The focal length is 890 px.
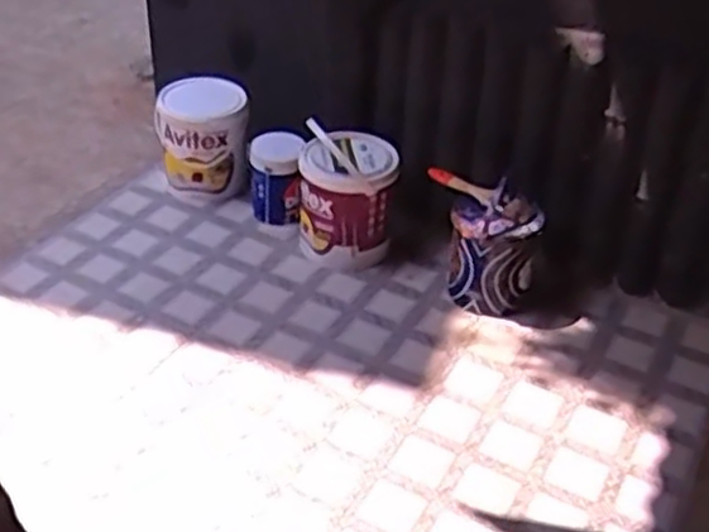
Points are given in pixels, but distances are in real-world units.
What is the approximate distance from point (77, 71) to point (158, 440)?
4.729ft

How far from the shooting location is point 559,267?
168.2cm

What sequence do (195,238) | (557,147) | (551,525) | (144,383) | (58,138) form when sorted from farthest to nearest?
(58,138), (195,238), (557,147), (144,383), (551,525)

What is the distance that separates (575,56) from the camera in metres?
1.477

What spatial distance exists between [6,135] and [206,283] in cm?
72.0

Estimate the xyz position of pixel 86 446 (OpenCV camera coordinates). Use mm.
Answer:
(-395, 267, 1285)

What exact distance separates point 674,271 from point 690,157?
0.737 feet

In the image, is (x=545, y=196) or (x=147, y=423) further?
(x=545, y=196)

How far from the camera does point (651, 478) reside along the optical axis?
1.337 metres

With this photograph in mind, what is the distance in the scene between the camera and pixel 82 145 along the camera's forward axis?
2032mm

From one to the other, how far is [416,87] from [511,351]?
1.717ft

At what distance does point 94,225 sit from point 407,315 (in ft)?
2.155

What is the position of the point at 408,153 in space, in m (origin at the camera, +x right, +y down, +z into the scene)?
(0.102, -0.216, 1.709)

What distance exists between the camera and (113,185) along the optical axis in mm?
1844

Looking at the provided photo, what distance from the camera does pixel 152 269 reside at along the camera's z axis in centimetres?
165.1

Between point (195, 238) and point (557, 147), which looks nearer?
point (557, 147)

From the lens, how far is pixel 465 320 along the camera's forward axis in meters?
1.602

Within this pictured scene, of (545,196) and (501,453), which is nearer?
(501,453)

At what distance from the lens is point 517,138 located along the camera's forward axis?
160.6cm

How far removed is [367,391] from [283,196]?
1.589 feet

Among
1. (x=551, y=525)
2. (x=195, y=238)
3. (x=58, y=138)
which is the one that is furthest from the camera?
(x=58, y=138)

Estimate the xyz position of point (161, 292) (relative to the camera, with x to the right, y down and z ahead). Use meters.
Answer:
(-0.355, 0.049, 1.602)

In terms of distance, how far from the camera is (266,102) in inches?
75.63
